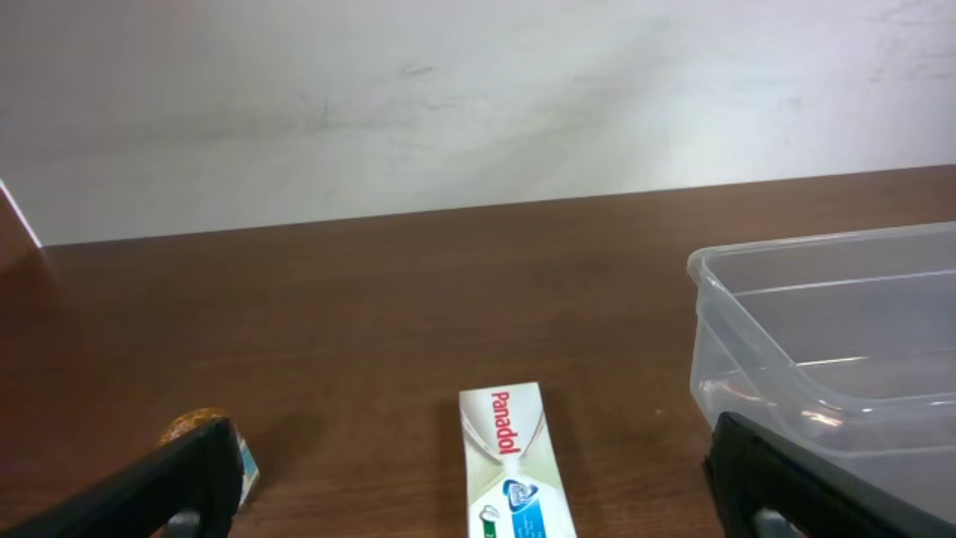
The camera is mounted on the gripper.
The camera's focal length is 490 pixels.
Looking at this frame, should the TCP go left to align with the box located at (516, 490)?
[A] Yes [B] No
B
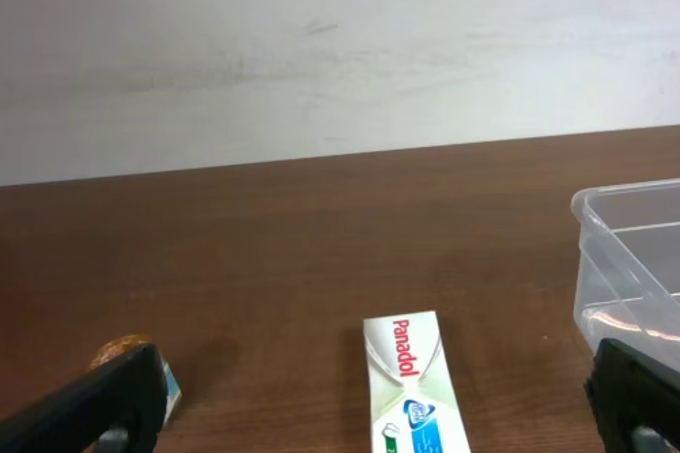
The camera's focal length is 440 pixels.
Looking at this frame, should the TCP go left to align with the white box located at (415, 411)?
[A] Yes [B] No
B
